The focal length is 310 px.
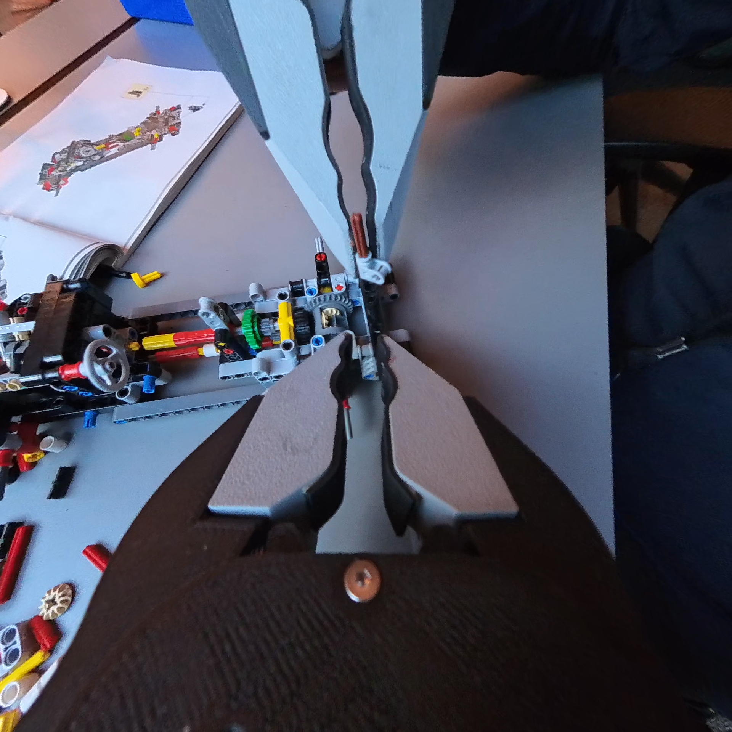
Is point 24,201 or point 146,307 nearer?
point 146,307

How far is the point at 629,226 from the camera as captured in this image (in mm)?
1004

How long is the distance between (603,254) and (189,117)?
38.7 centimetres

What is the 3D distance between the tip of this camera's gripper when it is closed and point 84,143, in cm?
35.6

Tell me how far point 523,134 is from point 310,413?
0.321 meters

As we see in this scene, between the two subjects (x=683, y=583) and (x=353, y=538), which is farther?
(x=683, y=583)

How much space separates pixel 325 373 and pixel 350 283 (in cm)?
8.6

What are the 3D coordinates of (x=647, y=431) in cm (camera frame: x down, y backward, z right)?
(4.2, -20.0, 18.3)

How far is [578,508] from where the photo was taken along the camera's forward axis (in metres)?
0.064

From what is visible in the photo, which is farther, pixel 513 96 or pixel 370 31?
pixel 513 96

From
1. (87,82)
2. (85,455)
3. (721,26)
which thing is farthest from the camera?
(87,82)

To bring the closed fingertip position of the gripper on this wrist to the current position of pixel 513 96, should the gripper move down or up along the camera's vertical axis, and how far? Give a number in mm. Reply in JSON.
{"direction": "up", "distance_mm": 243}

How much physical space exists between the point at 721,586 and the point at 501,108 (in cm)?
39.7

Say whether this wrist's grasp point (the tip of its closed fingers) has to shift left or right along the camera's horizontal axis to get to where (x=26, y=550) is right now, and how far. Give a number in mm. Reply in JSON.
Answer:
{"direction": "left", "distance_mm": 165}

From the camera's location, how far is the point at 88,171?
26.9cm

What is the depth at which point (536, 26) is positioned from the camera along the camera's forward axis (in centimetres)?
23.6

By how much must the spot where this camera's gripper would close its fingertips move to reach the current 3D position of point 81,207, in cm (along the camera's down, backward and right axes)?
(-11.4, -9.7, -23.1)

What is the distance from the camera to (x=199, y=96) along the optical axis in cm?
31.9

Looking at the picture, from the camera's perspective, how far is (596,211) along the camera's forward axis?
0.741 ft

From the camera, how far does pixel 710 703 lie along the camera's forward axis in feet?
0.683

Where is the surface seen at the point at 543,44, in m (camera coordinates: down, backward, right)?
(-0.261, -0.249, 0.144)

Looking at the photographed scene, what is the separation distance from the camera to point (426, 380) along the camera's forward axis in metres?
0.102

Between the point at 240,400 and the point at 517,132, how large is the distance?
0.318 meters

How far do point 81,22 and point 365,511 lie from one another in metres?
0.724

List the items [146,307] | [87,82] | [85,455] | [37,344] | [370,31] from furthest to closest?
1. [87,82]
2. [146,307]
3. [85,455]
4. [37,344]
5. [370,31]

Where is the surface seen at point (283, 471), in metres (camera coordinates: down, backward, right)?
(0.025, -0.072, -0.019)

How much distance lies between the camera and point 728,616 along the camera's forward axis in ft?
0.631
